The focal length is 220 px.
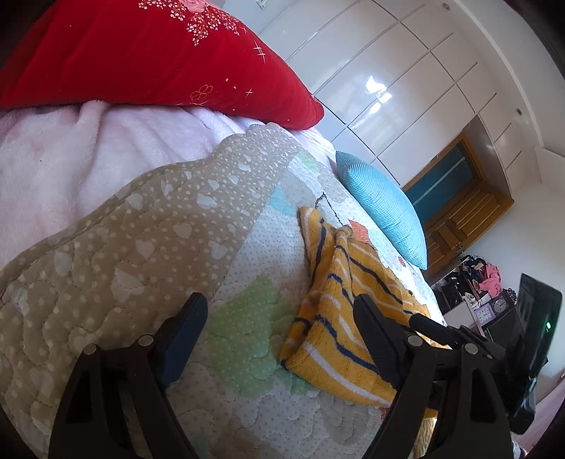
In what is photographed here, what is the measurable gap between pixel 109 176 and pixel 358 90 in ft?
7.037

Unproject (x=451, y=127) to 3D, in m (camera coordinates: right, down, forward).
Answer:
(1.801, -1.135, 1.526)

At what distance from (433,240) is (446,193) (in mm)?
873

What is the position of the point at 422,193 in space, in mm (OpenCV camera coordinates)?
(2214, -659, 2798)

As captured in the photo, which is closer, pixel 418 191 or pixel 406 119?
pixel 406 119

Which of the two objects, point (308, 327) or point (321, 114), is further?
point (321, 114)

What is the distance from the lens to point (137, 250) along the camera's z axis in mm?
102

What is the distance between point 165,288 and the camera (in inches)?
4.04

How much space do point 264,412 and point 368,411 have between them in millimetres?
117

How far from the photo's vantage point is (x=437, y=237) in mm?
2543

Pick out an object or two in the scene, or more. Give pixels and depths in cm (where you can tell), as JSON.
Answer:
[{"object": "pale pink blanket", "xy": [71, 159]}, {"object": "glossy white wardrobe", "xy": [388, 71], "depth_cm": 140.6}]

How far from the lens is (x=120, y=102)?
0.503 feet

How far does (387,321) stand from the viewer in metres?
0.081

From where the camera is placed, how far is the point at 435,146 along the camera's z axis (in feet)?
5.539

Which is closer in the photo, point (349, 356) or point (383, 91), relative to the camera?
point (349, 356)

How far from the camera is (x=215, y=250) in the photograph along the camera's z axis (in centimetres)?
14.6

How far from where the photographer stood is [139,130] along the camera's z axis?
0.533ft

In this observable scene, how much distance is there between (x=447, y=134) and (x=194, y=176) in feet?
8.266
